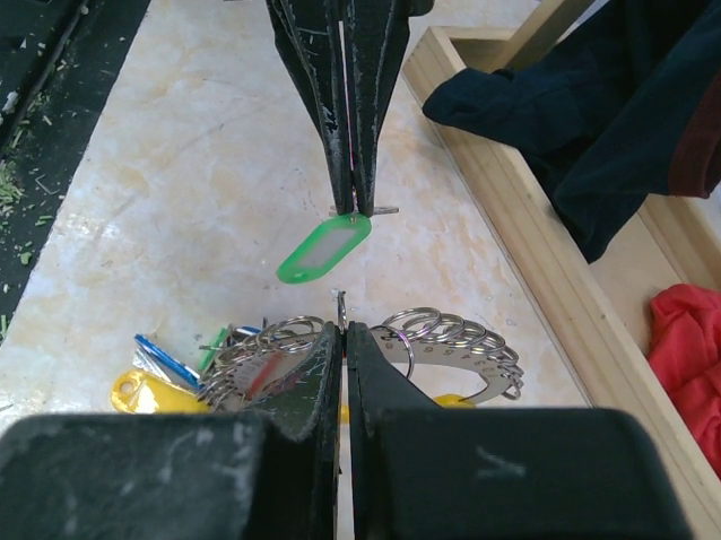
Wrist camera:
I want the depth gap: how far behind pixel 430,349 is pixel 683,210?
Around 28.9 cm
distance camera pixel 546,267
Around 34.2 cm
For this image, determine the depth of pixel 206,38.
Around 33.4 cm
Estimate depth: pixel 416,163.
Around 37.3 cm
Distance of pixel 192,402 from camera < 11 cm? Reply YES or NO.
NO
